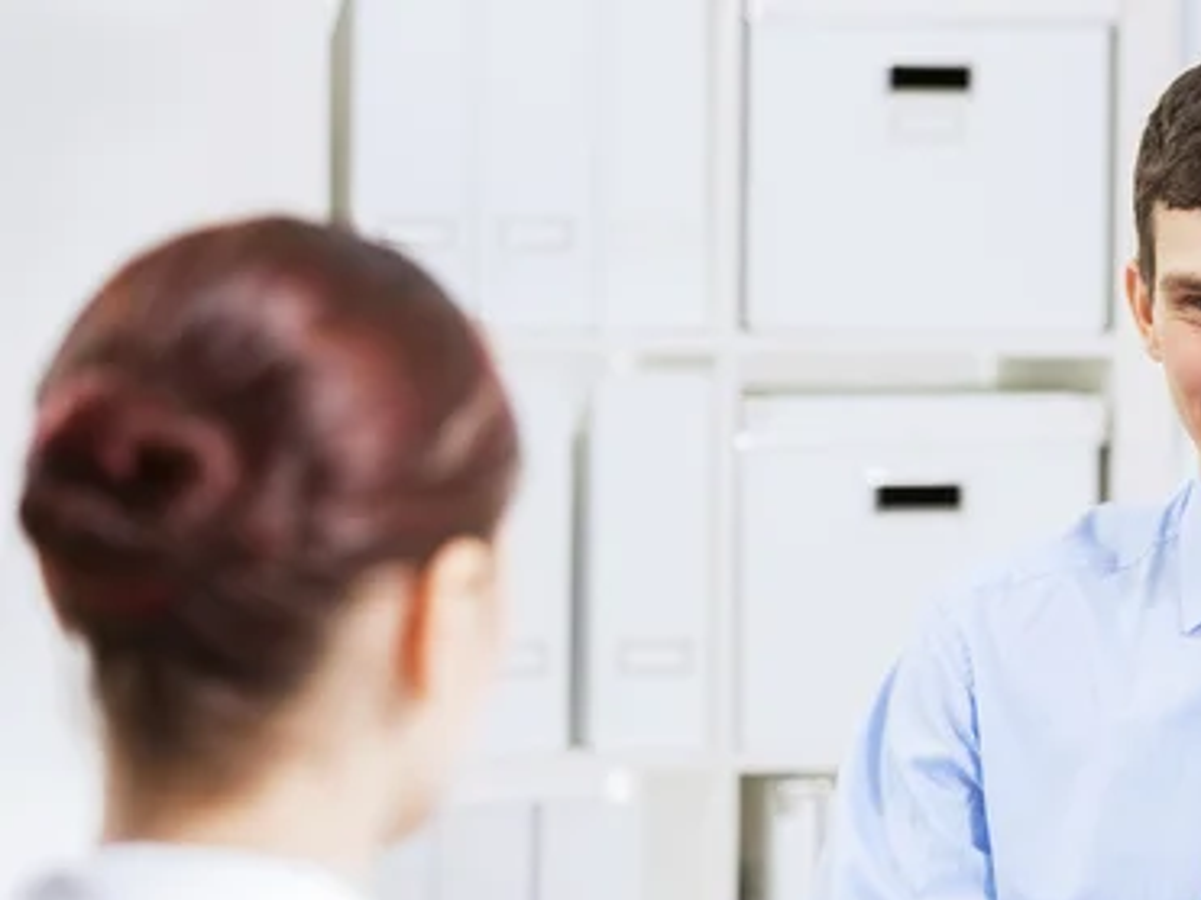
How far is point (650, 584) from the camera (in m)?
4.384
